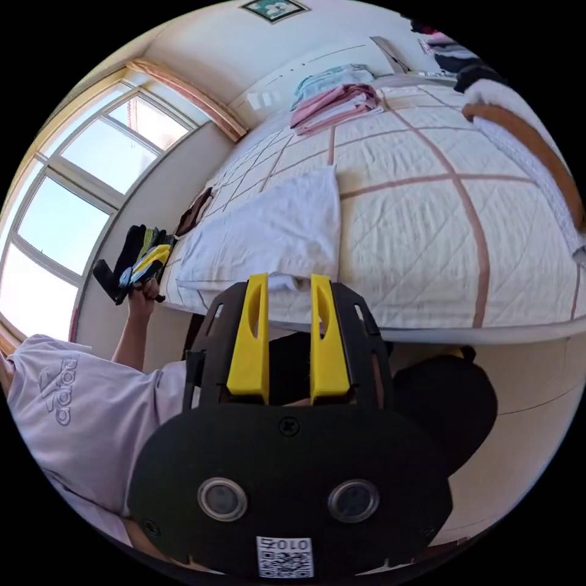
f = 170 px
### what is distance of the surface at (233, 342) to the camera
That's 7.5 cm.

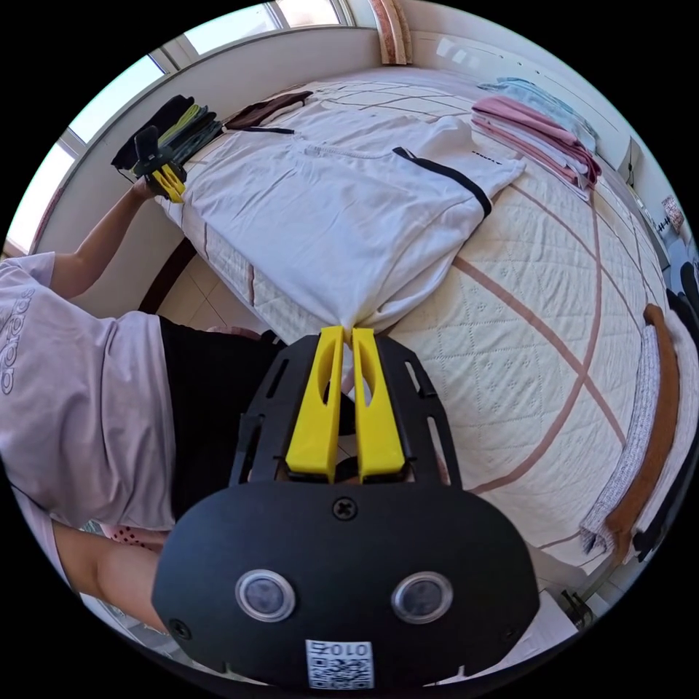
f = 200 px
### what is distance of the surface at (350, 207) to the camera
That's 17.7 cm.

